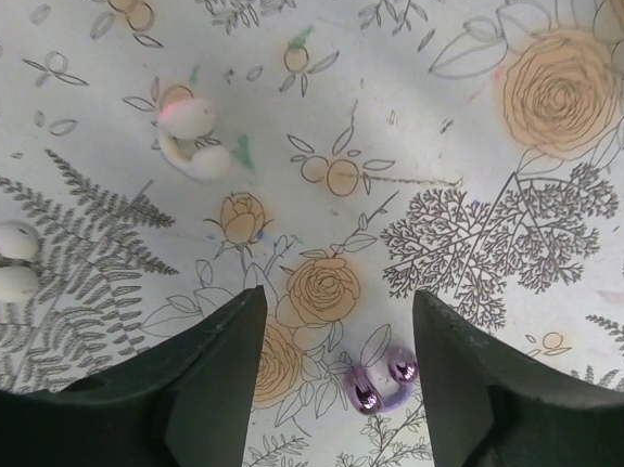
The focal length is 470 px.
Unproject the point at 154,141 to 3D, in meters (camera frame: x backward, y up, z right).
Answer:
(-0.165, 0.032, -0.054)

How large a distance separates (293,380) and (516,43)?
146mm

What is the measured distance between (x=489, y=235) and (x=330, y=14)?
3.65 inches

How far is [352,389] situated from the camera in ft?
0.603

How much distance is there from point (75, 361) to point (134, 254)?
0.176ft

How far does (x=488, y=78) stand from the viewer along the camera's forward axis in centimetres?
15.0

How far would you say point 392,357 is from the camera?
17.9 cm

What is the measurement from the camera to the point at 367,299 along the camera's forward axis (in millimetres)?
174

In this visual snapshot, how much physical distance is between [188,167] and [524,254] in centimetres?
12.2

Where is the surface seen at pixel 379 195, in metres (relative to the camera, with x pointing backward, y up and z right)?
(-0.163, 0.013, 0.024)

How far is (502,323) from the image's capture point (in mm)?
172

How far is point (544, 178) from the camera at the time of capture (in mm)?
157

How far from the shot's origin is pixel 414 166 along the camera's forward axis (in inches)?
6.29

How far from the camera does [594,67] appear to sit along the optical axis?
147 mm

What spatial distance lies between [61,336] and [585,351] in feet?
0.671

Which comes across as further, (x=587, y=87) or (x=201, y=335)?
(x=587, y=87)

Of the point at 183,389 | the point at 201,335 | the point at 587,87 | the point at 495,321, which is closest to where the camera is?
the point at 183,389

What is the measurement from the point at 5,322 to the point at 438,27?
0.634 feet

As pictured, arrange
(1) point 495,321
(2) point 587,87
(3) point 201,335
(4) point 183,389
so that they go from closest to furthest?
(4) point 183,389
(3) point 201,335
(2) point 587,87
(1) point 495,321

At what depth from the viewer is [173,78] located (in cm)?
15.9

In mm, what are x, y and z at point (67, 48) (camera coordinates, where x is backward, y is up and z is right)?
(-159, 61, -80)

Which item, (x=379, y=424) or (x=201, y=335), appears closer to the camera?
(x=201, y=335)
